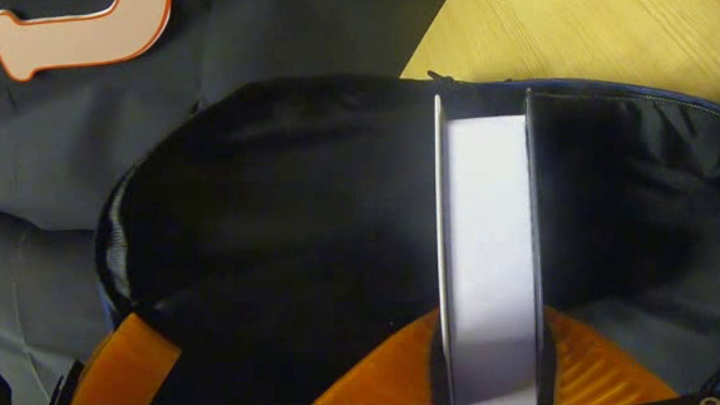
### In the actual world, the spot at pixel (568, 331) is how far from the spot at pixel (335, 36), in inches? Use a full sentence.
The direct distance between the spot at pixel (568, 331) and the spot at pixel (335, 36) works out to 21.1 inches.

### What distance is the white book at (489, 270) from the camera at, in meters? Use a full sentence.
The white book at (489, 270) appears at a camera distance of 0.123 meters.

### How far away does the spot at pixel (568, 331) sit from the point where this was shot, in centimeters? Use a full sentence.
The spot at pixel (568, 331) is at a depth of 11.3 centimeters.

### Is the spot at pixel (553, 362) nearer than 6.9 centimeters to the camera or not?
no

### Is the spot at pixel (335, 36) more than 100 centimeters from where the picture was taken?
no

